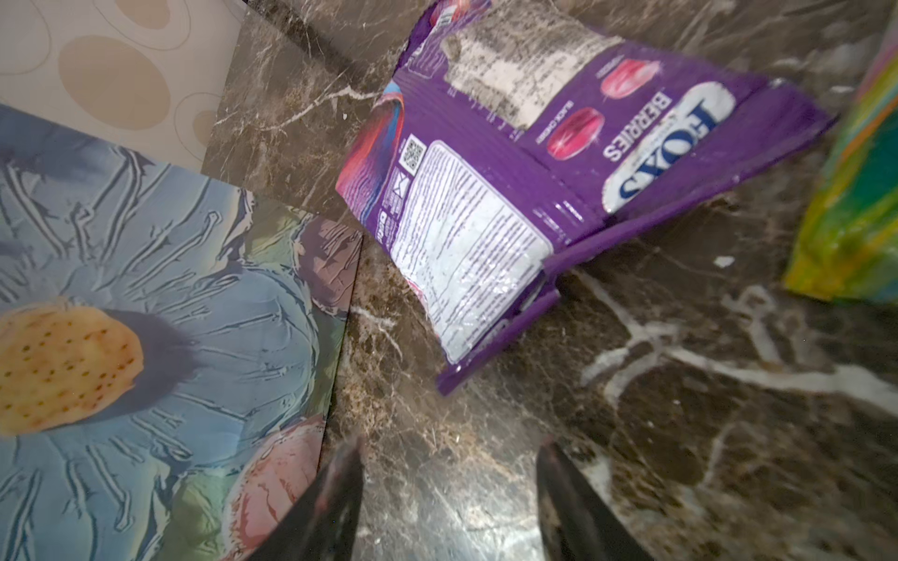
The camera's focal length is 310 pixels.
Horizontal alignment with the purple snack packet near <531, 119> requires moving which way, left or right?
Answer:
right
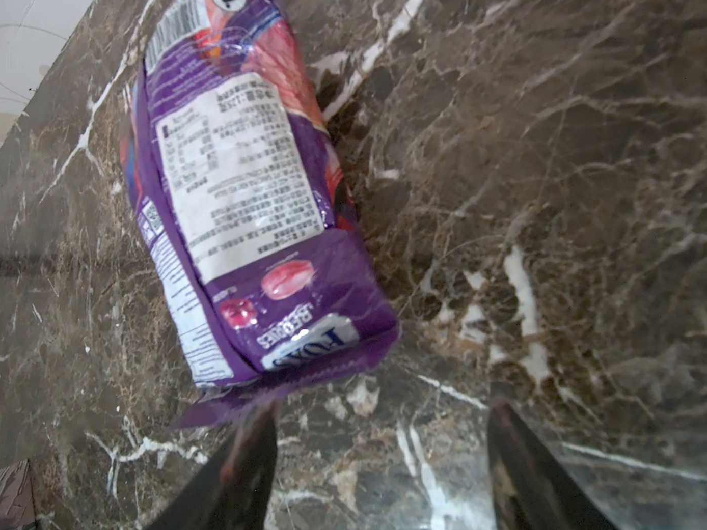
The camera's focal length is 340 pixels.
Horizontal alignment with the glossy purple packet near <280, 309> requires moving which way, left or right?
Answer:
left
